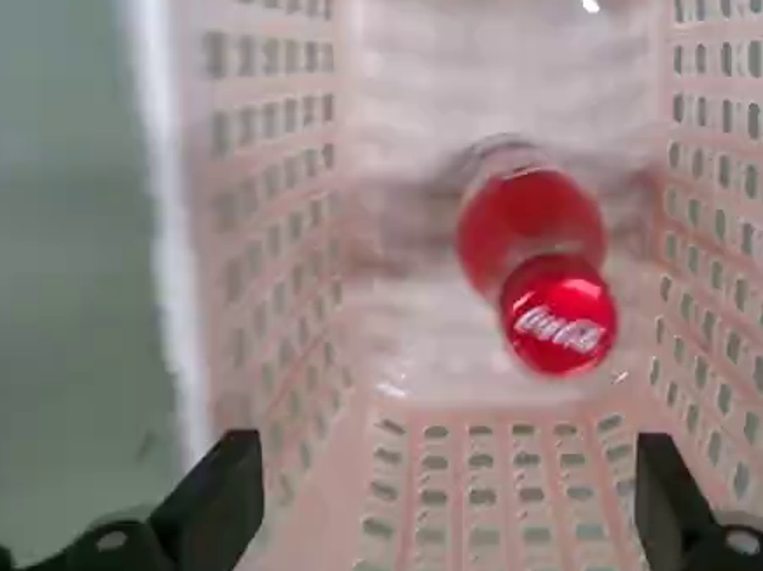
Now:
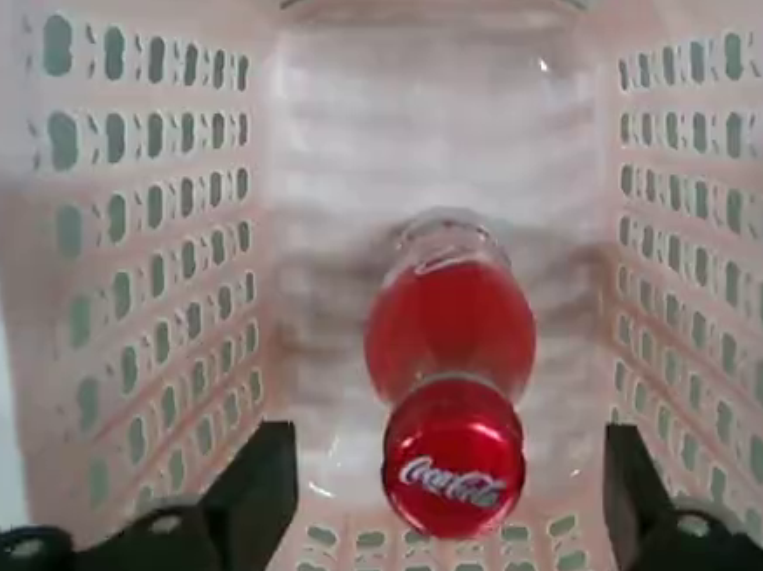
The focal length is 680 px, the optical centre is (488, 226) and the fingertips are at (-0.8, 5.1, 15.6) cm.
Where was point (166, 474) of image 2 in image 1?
[277, 356]
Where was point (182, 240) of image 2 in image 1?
[289, 153]
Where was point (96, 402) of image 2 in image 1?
[239, 280]
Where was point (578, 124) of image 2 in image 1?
[633, 57]
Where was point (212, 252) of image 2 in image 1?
[307, 167]
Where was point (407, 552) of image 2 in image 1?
[471, 442]
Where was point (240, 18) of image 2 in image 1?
out of view
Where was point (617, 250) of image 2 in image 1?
[666, 174]
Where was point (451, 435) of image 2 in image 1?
[558, 292]
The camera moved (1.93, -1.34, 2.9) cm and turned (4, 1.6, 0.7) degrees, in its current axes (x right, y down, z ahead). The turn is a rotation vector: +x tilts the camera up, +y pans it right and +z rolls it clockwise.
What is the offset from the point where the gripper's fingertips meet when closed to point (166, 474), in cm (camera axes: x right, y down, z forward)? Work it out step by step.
Same point in image 1: (277, 356)
Lens distortion: small
With the camera's turn undone = (277, 356) rotated by (-4, -1.6, -0.7) degrees = (254, 410)
Disparity in x = 254 - 166 = 88 px
Pixels from centre = 254 - 488 = -234 px
Depth = (focal length × move right - pixels from centre × move ahead) / disparity = (680 × 1.93 - (-234) × 2.9) / 88 = (1312.4 - (-678.6)) / 88 = 1991 / 88 = 22.6 cm
Right of the camera = (x - centre x) × depth / focal length = (166 - 488) × 22.6 / 680 = -10.7 cm
Down from the camera = (y - centre y) × depth / focal length = (474 - 226) × 22.6 / 680 = 8.2 cm
From the fingertips = (right, down, depth) - fingertips = (-10.7, 8.2, 22.6) - (-0.8, 5.1, 15.6) = (-9.9, 3.1, 7.0) cm
Is that point where the fingertips would close? no
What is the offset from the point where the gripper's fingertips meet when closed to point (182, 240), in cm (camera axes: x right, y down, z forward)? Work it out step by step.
Same point in image 1: (289, 153)
Lens distortion: small
With the camera's turn undone = (289, 153) rotated by (-4, -1.6, -0.7) degrees = (269, 203)
Disparity in x = 269 - 182 = 87 px
Pixels from centre = 269 - 488 = -219 px
Depth = (focal length × move right - pixels from centre × move ahead) / disparity = (680 × 1.93 - (-219) × 2.9) / 87 = (1312.4 - (-635.1)) / 87 = 1947.5 / 87 = 22.4 cm
Right of the camera = (x - centre x) × depth / focal length = (182 - 488) × 22.4 / 680 = -10.1 cm
Down from the camera = (y - centre y) × depth / focal length = (240 - 226) × 22.4 / 680 = 0.5 cm
From the fingertips = (right, down, depth) - fingertips = (-10.1, 0.5, 22.4) - (-0.8, 5.1, 15.6) = (-9.3, -4.6, 6.8) cm
Is that point where the fingertips would close? no
